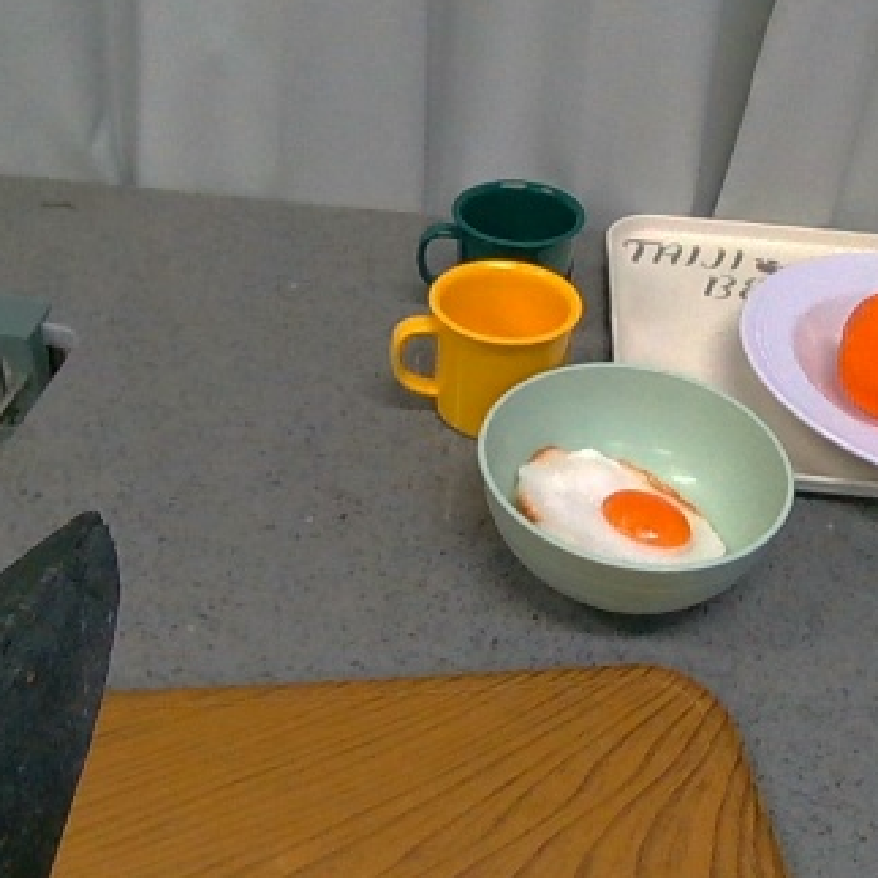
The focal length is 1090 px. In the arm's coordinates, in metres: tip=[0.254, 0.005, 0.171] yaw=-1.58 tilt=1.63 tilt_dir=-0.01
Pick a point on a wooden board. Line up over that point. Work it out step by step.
Wooden board: at (406, 841)
Spot straight below the gripper: below the picture
Gap right in the picture ≈ -0.022 m
Gap up in the picture ≈ 0.167 m
Picture right, in the arm's axes = (cos(yaw), sin(yaw)) = (cos(-1.58), sin(-1.58)) = (-0.009, -1.000)
Picture up, in the arm's axes = (-sin(yaw), cos(yaw)) = (1.000, -0.009)
Move = gap right × picture right + gap up × picture up = -0.022 × (-0.009, -1.000) + 0.167 × (1.000, -0.009) = (0.167, 0.020) m
Goal = tip + move = (0.254, 0.005) + (0.167, 0.020) = (0.421, 0.025) m
Length of the move = √(0.167² + 0.020²) = 0.168 m
Already lined up (within 0.02 m)? 0.168 ≥ 0.02, so no
